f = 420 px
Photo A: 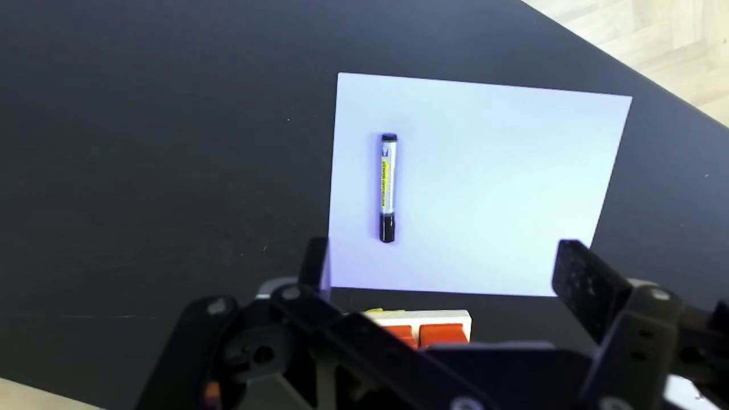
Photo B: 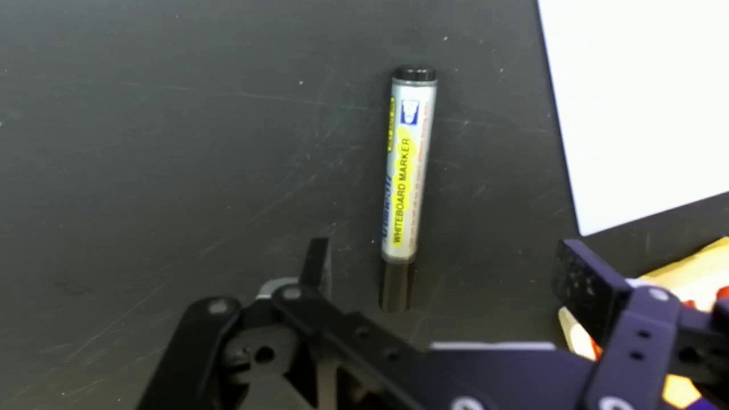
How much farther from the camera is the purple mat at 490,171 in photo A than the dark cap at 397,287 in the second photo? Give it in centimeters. 26.3 centimetres
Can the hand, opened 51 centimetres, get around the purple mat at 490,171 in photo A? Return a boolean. true
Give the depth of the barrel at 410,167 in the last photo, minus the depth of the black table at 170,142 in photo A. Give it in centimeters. -26.9 centimetres
